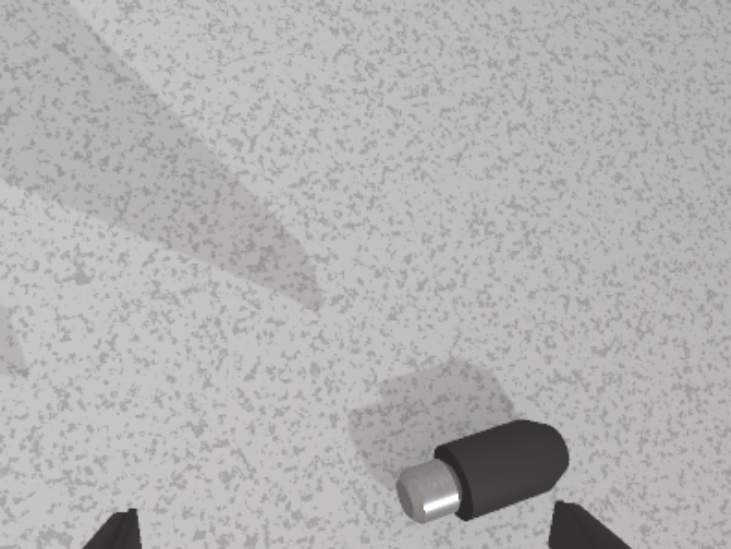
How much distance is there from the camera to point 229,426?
17.5 cm

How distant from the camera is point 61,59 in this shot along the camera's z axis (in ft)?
0.621

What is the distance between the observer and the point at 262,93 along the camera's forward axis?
0.203m

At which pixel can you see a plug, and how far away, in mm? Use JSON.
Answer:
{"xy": [485, 472], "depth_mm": 170}

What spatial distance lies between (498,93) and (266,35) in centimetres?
7.5

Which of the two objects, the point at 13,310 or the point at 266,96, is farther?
the point at 266,96

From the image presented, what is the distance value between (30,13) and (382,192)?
11.1 centimetres

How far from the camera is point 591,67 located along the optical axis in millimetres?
239

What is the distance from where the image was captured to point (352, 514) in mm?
178

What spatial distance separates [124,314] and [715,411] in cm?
18.1

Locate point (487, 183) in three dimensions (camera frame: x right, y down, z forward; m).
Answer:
(0.037, -0.028, 0.216)

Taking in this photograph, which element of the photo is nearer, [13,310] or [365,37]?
[13,310]

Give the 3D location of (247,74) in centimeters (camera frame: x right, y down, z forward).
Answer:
(-3.5, -5.9, 20.4)

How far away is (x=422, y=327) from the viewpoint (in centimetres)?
19.8

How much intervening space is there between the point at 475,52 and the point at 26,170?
14.2 centimetres

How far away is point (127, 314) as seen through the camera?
176 mm

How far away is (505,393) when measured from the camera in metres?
0.199
